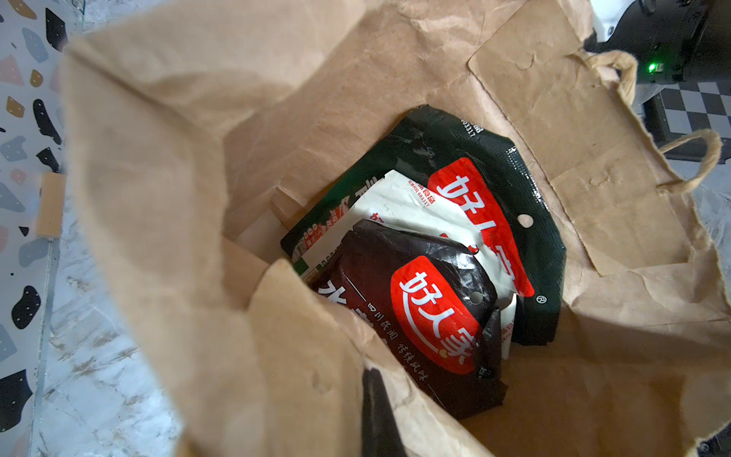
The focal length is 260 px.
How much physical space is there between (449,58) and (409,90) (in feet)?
0.119

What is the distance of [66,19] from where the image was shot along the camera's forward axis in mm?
386

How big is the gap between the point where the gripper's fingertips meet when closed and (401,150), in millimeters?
165

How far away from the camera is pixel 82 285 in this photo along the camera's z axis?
1.008ft

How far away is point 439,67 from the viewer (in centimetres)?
20.2

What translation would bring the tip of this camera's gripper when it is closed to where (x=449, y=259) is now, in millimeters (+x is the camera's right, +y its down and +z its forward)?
(67, -34, 102)

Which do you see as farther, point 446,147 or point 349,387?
point 446,147

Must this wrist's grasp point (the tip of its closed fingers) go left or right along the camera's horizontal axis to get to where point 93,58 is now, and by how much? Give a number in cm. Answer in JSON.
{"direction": "left", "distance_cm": 5.3}

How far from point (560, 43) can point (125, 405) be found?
0.513 m

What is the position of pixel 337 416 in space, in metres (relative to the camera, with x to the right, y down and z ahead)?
(-0.008, 0.053, 0.081)

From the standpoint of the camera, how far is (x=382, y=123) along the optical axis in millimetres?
218

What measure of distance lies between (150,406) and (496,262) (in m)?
0.391

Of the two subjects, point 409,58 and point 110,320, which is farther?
point 110,320

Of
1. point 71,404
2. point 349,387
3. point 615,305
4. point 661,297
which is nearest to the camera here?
point 349,387

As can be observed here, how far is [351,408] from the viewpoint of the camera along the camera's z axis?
3.29 inches

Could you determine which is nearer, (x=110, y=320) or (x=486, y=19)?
(x=486, y=19)

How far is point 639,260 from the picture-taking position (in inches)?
7.14

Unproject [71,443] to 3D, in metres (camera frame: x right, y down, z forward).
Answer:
(-0.313, 0.208, 0.274)

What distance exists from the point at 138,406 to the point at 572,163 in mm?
478

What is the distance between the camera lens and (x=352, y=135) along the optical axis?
222 millimetres

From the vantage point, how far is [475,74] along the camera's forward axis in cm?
20.1

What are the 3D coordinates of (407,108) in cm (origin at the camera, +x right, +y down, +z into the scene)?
(3.8, -10.1, 21.5)

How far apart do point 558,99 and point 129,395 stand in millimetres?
490

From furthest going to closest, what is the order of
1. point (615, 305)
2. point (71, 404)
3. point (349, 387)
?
1. point (71, 404)
2. point (615, 305)
3. point (349, 387)

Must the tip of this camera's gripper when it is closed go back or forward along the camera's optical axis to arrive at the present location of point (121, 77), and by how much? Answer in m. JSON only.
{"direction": "back", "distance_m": 0.043}

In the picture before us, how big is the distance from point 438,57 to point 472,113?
0.158 ft

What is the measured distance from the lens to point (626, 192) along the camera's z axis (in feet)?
0.570
